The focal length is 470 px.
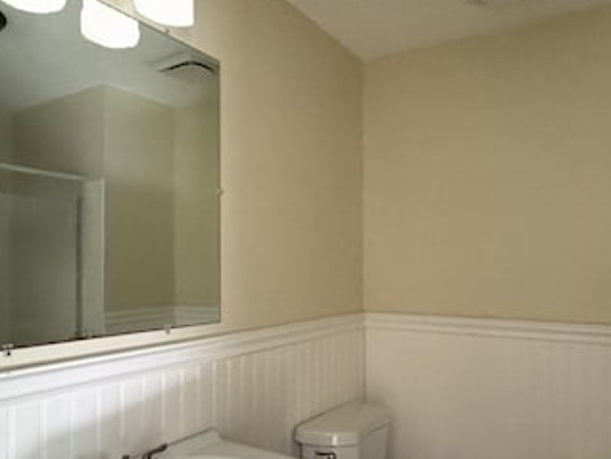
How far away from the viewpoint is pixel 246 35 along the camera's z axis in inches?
58.5

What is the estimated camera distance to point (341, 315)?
1.84 m

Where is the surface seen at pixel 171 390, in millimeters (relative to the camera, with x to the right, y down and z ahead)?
(-324, 409, 1163)

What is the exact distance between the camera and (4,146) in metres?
0.98

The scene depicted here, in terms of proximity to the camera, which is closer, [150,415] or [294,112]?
[150,415]

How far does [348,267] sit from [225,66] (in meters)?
0.92

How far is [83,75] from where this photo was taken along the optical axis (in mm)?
1126

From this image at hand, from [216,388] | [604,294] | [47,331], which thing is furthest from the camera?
[604,294]

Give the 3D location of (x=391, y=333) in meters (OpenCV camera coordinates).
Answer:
(0.38, 0.45, 1.93)

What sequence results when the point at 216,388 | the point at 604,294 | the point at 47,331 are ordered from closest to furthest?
the point at 47,331, the point at 216,388, the point at 604,294

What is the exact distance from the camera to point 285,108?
162 centimetres

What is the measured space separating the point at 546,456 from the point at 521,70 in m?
1.43

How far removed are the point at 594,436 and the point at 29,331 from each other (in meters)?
1.72

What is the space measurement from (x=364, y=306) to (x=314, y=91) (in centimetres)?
91

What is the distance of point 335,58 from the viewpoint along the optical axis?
1.92 meters

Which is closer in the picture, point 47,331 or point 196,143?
point 47,331

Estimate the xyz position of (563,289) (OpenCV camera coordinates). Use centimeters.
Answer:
(94, 22, 160)

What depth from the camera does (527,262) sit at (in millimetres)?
1680

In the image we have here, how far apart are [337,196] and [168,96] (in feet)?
2.61

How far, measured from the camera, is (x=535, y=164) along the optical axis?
5.53 feet

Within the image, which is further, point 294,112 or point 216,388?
point 294,112

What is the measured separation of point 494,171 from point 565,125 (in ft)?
0.94

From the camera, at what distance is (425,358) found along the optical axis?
6.03 feet
